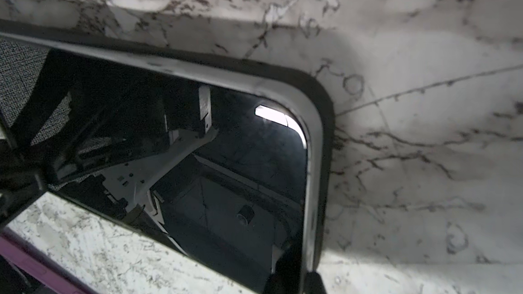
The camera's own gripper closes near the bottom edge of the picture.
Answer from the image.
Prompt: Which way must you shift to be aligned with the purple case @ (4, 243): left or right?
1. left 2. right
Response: 1. left

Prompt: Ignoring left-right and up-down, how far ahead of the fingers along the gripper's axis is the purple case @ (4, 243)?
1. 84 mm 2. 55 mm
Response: 1. 84 mm

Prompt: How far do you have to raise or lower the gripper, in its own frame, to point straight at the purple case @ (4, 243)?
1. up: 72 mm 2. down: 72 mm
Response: 2. down: 72 mm

